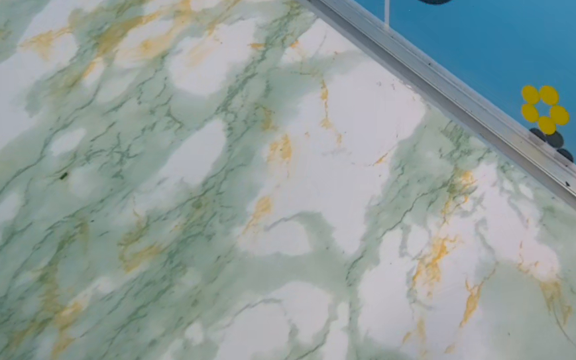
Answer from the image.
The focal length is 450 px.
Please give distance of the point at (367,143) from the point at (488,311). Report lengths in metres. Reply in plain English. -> The point at (488,311) lies at a distance from the point at (367,143) of about 0.10 m.
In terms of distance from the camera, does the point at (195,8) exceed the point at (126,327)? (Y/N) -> Y.
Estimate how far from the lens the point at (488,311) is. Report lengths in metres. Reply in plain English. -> From the lens, the point at (488,311) is about 0.17 m away.
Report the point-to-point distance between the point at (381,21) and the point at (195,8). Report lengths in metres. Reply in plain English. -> The distance of the point at (381,21) from the point at (195,8) is about 0.13 m.
